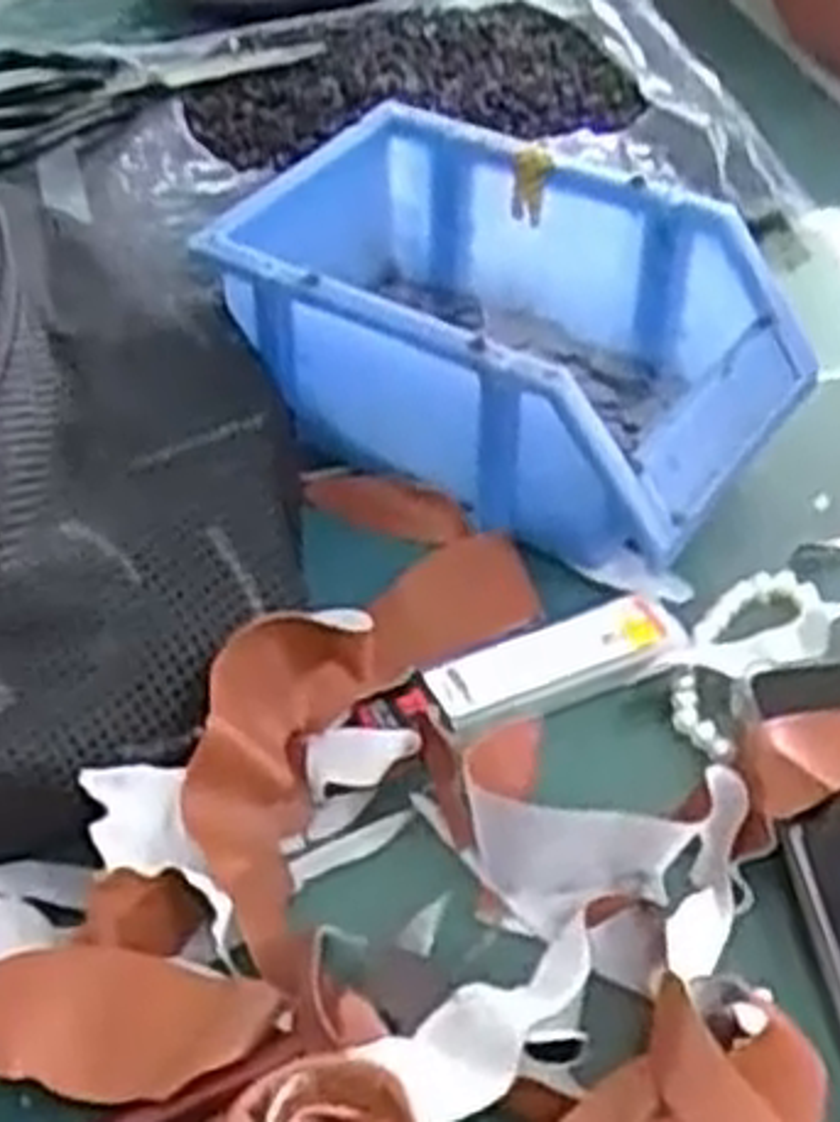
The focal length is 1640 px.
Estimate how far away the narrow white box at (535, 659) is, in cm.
47.3
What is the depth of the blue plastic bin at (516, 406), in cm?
55.0
